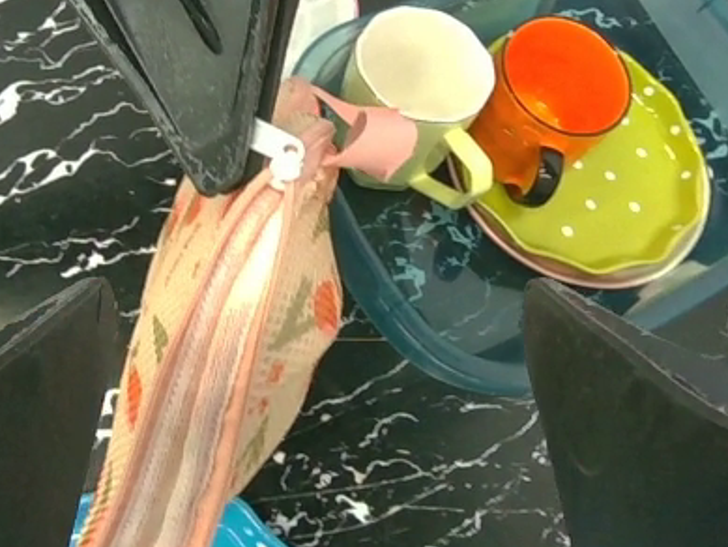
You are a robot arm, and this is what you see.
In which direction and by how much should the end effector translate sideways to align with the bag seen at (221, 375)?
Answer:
2.2 cm to the left
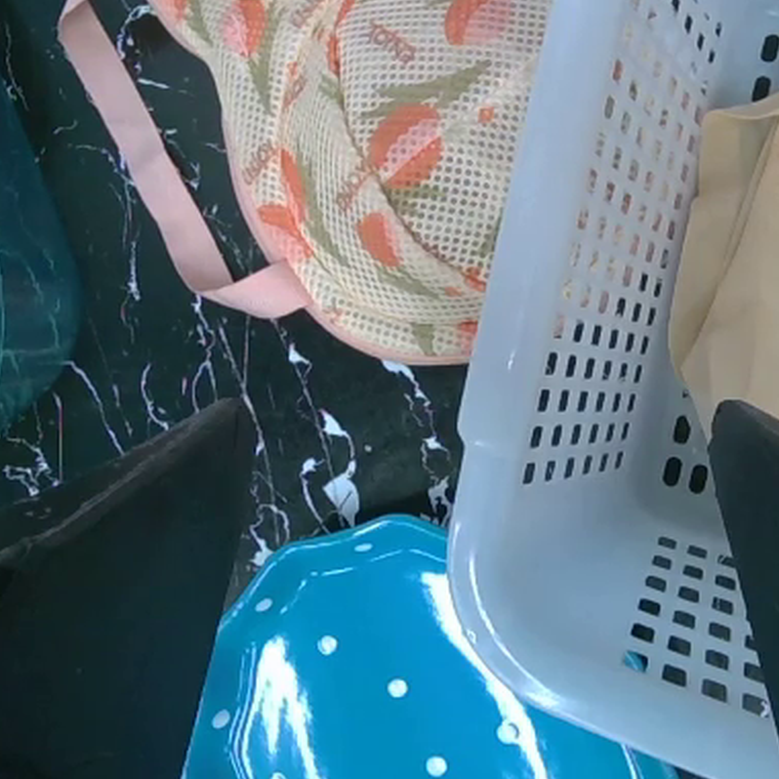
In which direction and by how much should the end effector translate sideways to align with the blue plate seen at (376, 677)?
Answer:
4.2 cm to the left
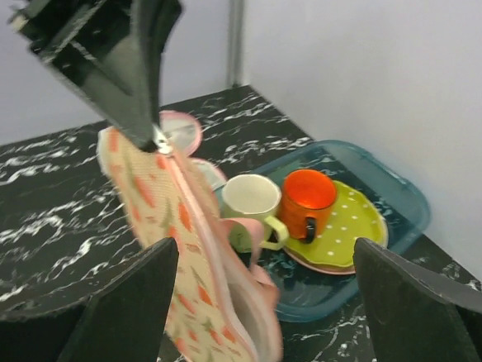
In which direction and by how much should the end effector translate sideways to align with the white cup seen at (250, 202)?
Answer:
2.1 cm to the left
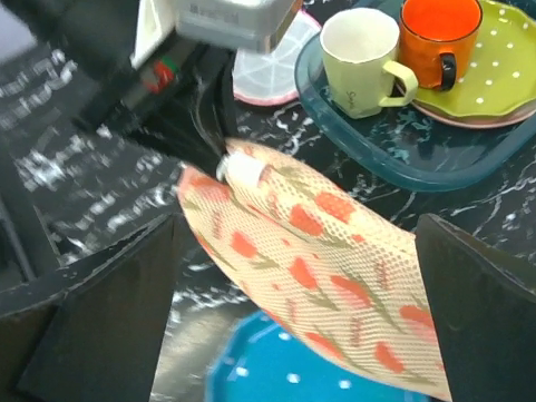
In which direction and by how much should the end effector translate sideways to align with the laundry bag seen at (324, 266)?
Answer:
1.6 cm to the right
